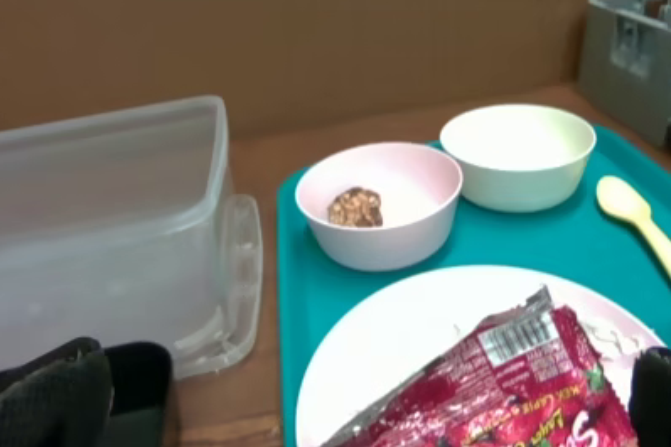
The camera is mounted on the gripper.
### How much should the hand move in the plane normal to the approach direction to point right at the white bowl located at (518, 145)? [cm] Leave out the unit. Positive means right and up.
(12.6, -11.5)

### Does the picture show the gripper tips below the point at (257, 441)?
no

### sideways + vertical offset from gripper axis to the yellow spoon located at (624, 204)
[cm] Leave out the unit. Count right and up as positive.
(18.0, -11.9)

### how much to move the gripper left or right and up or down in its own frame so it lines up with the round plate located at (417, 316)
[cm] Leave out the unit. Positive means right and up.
(2.6, -13.7)

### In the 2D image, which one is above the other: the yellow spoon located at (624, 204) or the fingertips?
the yellow spoon located at (624, 204)

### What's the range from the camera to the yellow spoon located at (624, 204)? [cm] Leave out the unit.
39.0

